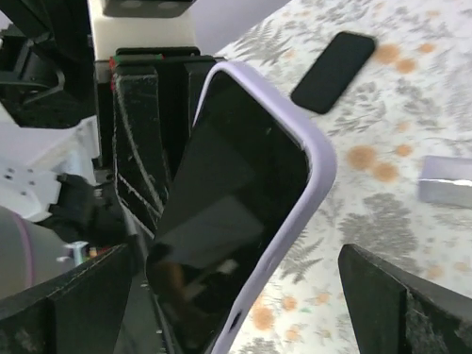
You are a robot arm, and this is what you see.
Q1. gap between jaw tips and the phone case at <316, 145>? Tell me briefly.
A1. Around 5.6 centimetres, I'd say.

